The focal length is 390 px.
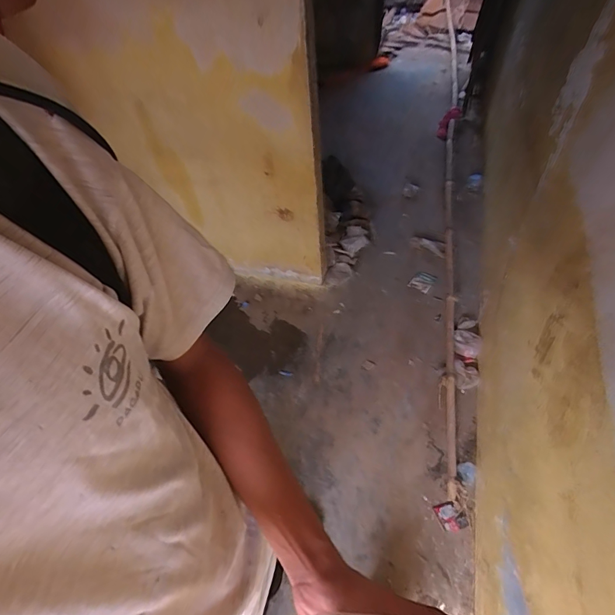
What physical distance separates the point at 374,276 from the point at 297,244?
434 millimetres

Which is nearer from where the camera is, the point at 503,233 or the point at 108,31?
the point at 108,31

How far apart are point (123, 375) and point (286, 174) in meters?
1.271

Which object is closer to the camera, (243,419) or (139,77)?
(243,419)

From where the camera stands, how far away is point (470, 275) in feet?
5.707

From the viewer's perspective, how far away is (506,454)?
1123 millimetres

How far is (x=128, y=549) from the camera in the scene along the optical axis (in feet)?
0.887

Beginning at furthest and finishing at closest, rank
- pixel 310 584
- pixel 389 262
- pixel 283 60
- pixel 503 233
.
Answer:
1. pixel 389 262
2. pixel 503 233
3. pixel 283 60
4. pixel 310 584

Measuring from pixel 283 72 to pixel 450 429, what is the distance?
1.301 meters

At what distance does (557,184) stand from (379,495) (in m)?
1.121

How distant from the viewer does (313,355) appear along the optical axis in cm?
164.7

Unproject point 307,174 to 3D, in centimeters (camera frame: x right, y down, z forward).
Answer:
(0.1, -47.6, 137.9)

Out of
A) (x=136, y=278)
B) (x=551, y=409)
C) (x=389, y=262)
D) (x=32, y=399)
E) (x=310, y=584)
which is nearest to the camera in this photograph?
(x=32, y=399)

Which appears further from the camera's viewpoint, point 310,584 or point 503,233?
point 503,233

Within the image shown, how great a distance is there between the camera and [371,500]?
1.351 meters

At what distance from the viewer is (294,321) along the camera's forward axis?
5.747 feet

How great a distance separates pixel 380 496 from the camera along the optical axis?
4.386 feet

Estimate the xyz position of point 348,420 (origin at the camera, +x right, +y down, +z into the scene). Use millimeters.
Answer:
(157, 436, 1493)

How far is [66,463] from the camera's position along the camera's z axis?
210mm

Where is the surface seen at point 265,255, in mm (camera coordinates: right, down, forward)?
(-192, -237, 1756)

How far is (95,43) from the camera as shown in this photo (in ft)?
3.686

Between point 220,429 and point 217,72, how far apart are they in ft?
3.724

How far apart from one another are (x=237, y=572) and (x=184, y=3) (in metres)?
1.277
